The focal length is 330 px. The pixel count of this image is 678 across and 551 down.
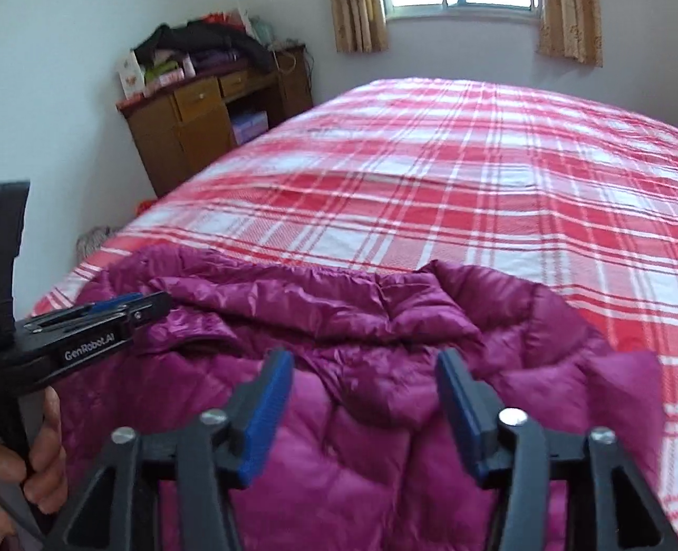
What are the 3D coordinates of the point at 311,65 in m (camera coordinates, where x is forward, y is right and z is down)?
(2.039, -0.228, -1.535)

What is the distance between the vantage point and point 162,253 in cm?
30.3

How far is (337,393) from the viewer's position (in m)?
0.172

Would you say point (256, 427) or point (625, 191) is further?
point (625, 191)

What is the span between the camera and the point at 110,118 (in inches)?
57.09

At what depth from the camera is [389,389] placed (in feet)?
0.527

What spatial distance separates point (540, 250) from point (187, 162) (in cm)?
168.6

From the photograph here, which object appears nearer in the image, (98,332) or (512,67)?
(98,332)

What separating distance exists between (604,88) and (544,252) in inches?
74.33

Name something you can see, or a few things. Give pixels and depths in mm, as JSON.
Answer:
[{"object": "magenta jacket", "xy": [370, 334], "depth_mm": 204}]

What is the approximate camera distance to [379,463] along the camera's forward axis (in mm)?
137

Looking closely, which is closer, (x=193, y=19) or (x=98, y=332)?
(x=98, y=332)

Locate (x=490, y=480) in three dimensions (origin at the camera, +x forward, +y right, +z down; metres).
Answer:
(0.060, 0.035, 0.049)

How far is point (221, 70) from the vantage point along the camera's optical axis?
145.2 centimetres

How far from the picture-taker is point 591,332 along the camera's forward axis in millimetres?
164

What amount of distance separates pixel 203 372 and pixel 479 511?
170mm

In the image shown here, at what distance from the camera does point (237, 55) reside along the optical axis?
5.008 ft

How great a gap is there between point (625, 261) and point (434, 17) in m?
1.984
